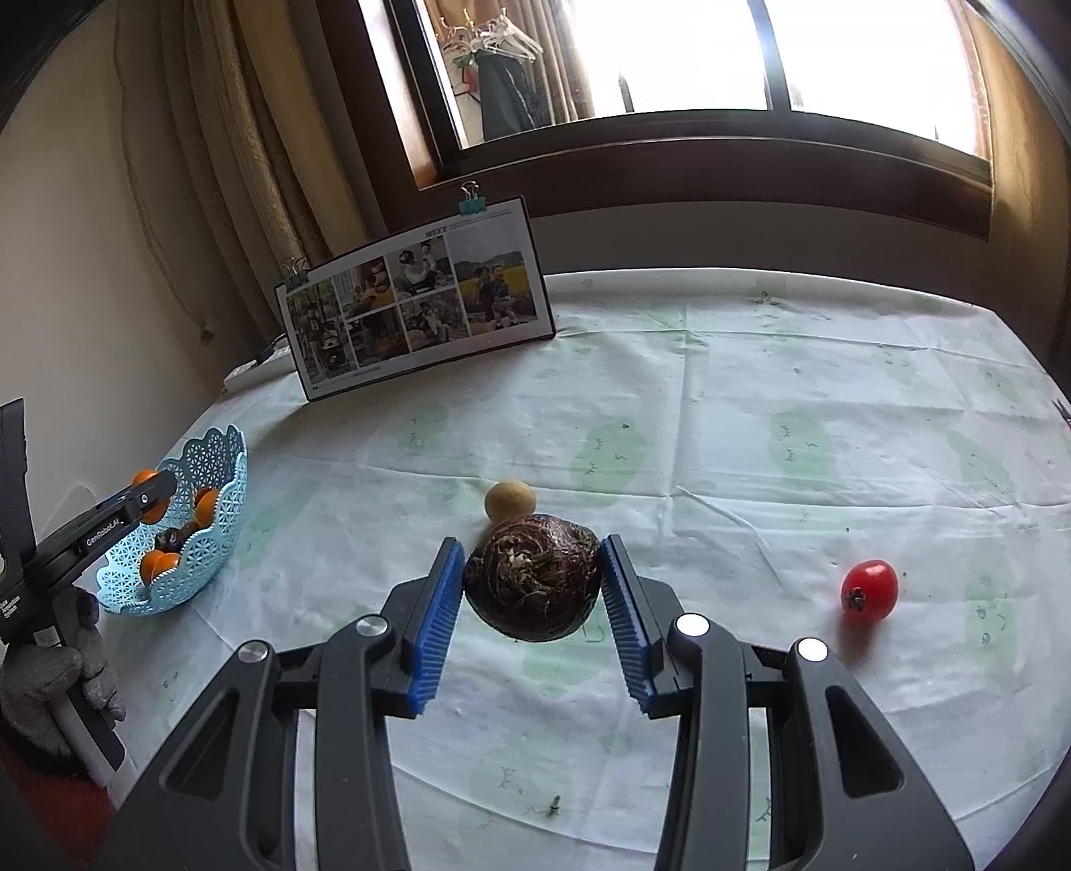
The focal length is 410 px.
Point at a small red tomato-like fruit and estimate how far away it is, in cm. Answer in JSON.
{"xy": [868, 591], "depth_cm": 11.7}
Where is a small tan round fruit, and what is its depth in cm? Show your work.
Pixel: (511, 497)
Edges: (484, 506), (533, 492)
Size in pixels = √((533 − 484)² + (506 − 492)²) = 51 px
True size ≈ 2.8 cm
Distance from the camera = focal length × true size / size in pixels = 410 × 2.8 / 51 = 22.5 cm
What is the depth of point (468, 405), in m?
0.33
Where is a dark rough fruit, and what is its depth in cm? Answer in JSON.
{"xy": [533, 579], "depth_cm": 10.4}
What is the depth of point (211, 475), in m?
0.32
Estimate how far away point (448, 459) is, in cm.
28.3
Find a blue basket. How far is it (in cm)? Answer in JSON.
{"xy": [213, 461], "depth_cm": 32.3}
